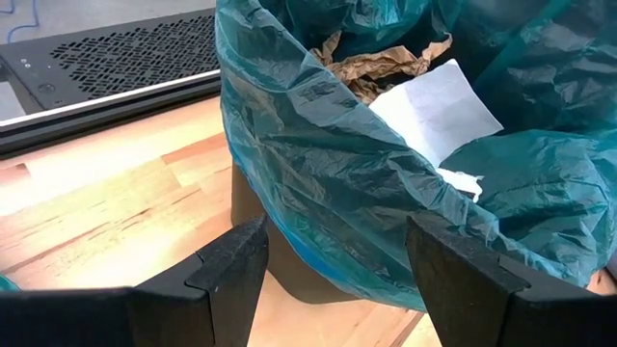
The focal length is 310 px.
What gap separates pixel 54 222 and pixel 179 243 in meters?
0.10

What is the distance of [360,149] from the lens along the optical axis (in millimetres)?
109

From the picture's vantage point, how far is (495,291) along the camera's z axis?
6.2 centimetres

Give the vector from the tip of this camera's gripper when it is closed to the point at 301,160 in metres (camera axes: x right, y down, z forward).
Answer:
(-0.014, -0.025, 0.012)

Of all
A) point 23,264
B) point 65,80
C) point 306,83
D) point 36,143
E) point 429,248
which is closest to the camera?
point 429,248

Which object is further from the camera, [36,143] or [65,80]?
[65,80]

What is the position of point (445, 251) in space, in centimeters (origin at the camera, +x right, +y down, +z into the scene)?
(3.5, 1.9, 8.0)

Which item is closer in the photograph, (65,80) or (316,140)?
(316,140)

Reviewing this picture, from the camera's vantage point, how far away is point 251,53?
0.407 ft

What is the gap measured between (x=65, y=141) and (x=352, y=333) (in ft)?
1.11

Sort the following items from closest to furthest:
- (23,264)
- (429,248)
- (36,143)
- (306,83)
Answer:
(429,248)
(306,83)
(23,264)
(36,143)

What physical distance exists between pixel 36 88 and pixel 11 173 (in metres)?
0.36

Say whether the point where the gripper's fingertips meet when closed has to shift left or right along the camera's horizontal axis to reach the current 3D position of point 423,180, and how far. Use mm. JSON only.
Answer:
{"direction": "right", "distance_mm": 27}

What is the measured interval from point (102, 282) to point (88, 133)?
155mm

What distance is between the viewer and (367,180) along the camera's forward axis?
0.11 meters

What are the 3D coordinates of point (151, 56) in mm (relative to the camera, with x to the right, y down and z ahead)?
(-337, -254, 656)

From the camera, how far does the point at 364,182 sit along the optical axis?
0.11 metres

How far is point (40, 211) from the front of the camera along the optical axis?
0.864ft

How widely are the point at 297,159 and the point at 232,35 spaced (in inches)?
2.28

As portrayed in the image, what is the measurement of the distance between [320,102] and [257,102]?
0.099 feet

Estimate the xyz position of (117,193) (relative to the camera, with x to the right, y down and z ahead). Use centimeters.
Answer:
(-18.4, 1.6, 29.4)

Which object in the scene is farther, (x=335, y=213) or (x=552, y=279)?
(x=335, y=213)

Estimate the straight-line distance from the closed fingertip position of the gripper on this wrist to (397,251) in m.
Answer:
0.02

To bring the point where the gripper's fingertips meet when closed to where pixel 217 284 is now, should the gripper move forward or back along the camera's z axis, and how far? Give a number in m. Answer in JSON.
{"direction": "back", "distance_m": 0.047}

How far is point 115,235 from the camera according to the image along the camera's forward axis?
0.901ft

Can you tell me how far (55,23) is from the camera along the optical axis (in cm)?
130.8

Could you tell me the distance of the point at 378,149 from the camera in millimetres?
106
